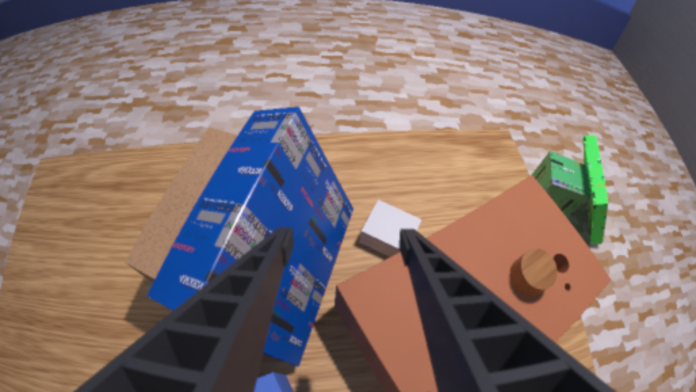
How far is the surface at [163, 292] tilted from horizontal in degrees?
23

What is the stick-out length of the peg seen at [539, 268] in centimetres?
2

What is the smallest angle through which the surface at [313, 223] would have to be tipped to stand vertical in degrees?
23

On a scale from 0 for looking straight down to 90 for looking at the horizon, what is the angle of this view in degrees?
31

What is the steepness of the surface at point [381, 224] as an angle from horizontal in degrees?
0

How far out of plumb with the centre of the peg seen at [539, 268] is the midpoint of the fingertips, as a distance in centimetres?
14

